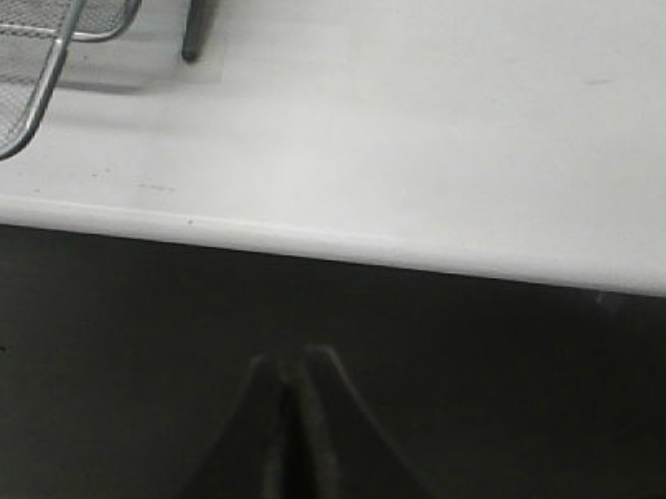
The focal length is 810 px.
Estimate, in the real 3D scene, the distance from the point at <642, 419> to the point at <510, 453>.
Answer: 184 millimetres
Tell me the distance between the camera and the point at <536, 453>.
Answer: 1134 millimetres
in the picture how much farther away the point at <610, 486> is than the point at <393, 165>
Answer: 652 millimetres
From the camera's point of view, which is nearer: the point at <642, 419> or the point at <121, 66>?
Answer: the point at <121, 66>
